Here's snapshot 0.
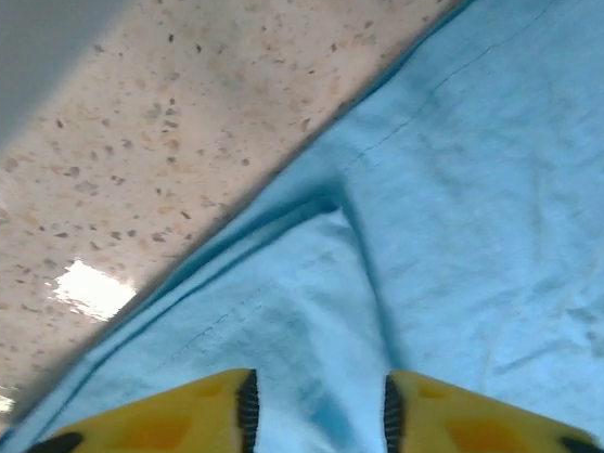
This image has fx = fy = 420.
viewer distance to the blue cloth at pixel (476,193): 15.5 centimeters
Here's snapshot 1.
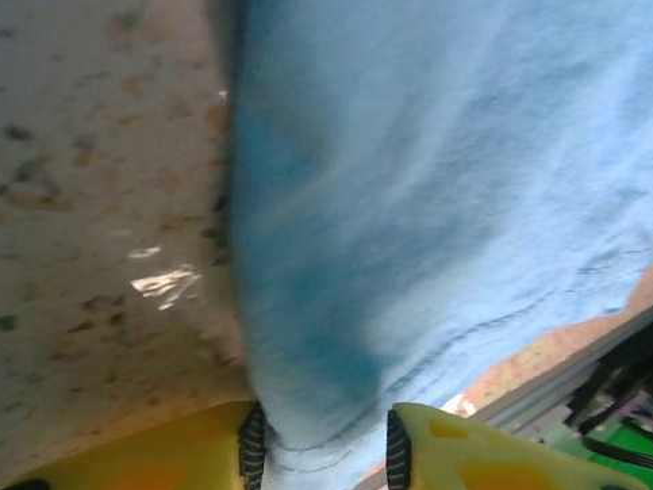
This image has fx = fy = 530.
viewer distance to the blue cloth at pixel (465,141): 8.0 centimeters
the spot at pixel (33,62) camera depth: 4.3 centimeters
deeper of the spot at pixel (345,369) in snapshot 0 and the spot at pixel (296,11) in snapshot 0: the spot at pixel (345,369) in snapshot 0
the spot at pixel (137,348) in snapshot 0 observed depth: 15.2 centimeters
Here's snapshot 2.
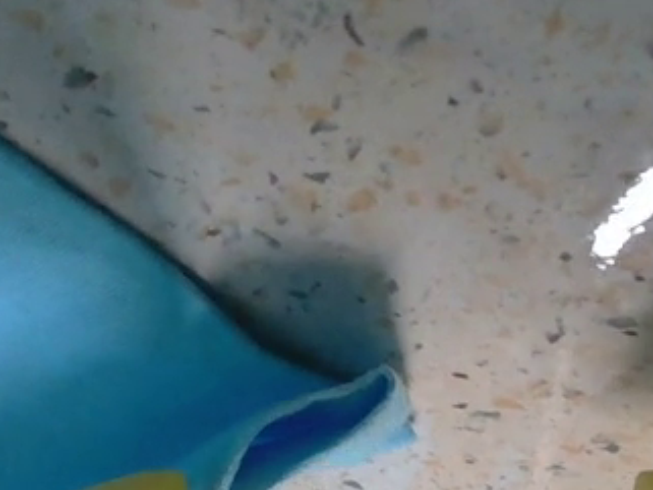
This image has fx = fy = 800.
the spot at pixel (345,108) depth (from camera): 7.9 centimeters
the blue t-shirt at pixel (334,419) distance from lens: 10.8 centimeters
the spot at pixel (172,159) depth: 9.2 centimeters
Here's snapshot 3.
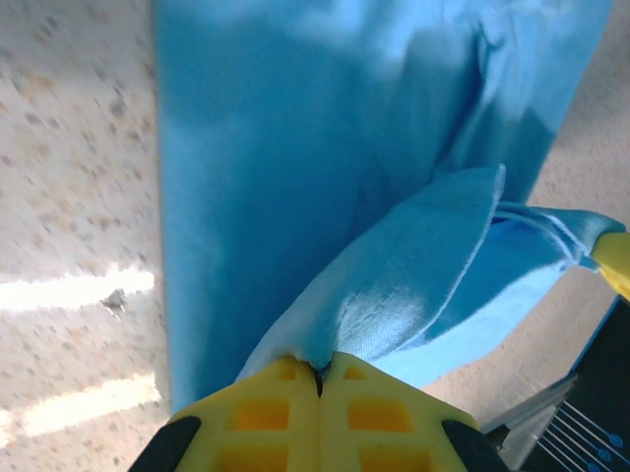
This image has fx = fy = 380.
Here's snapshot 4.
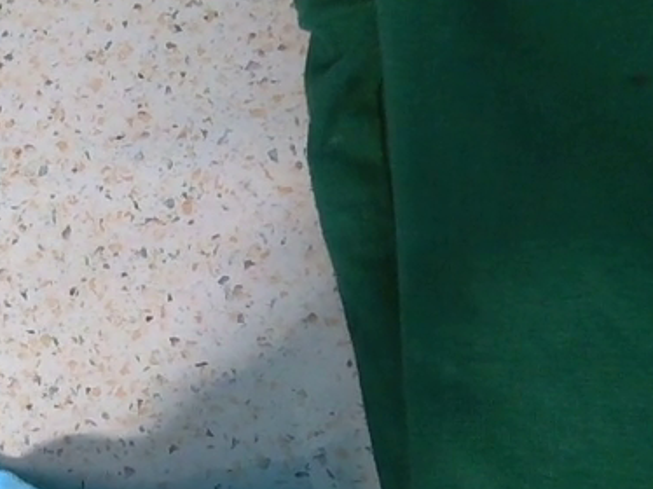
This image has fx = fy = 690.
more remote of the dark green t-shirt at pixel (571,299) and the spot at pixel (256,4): the spot at pixel (256,4)
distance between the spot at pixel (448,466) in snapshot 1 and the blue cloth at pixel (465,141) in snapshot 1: 4.6 centimeters
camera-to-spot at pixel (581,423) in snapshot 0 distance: 25.6 centimeters
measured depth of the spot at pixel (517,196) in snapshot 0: 16.0 centimeters
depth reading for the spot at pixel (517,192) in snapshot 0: 15.9 centimeters
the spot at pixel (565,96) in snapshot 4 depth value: 14.2 centimeters
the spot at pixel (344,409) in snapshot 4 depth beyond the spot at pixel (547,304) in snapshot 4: 3.5 centimeters
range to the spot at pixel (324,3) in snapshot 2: 7.1 centimeters
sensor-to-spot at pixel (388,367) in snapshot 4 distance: 15.8 centimeters
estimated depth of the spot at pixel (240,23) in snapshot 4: 19.2 centimeters
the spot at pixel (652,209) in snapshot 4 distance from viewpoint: 13.9 centimeters
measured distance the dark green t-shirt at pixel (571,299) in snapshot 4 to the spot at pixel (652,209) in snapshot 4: 2.3 centimeters
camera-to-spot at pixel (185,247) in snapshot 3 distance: 15.0 centimeters
